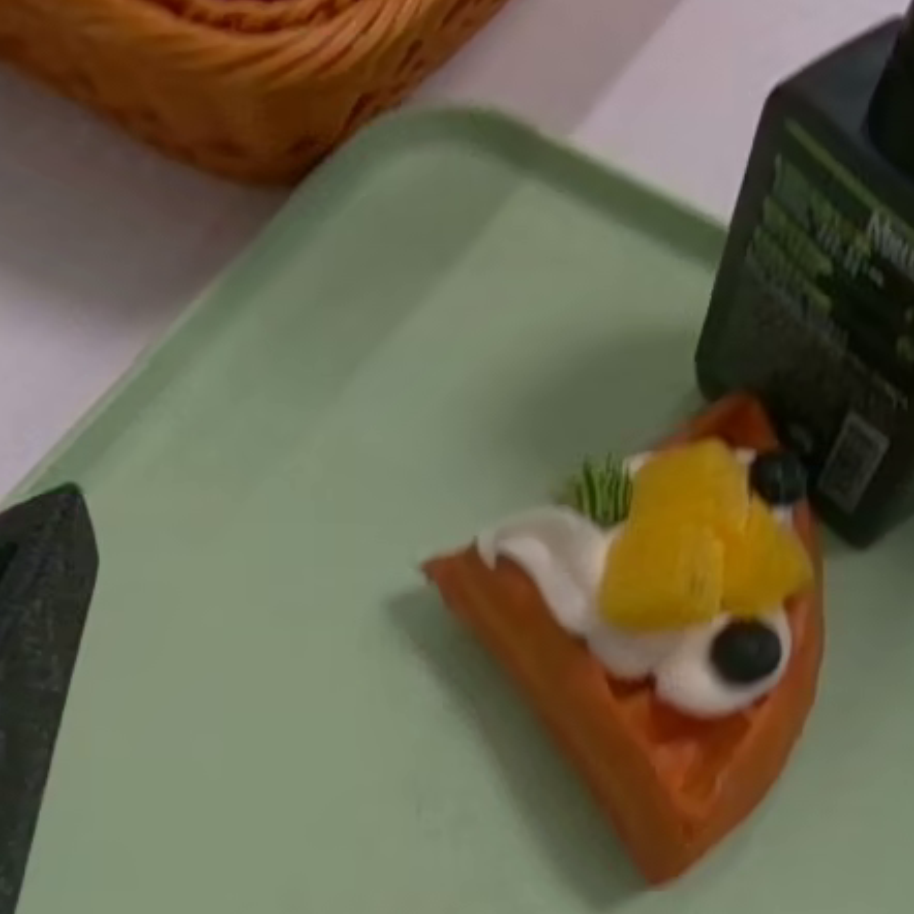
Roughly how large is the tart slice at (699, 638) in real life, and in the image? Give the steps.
True size ≈ 6.9 cm
Edges: (580, 474), (786, 759)
Size in pixels = √((786 − 580)² + (759 − 474)²) = 352 px
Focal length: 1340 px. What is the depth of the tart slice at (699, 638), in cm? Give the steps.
Distance from the camera = focal length × true size ÷ size in pixels = 1340 × 6.9 ÷ 352 = 26.3 cm
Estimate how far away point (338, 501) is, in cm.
31.9
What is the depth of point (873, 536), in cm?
31.0
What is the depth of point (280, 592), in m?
0.308
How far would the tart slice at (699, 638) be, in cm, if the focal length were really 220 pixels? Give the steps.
Distance from the camera = focal length × true size ÷ size in pixels = 220 × 6.9 ÷ 352 = 4.3 cm
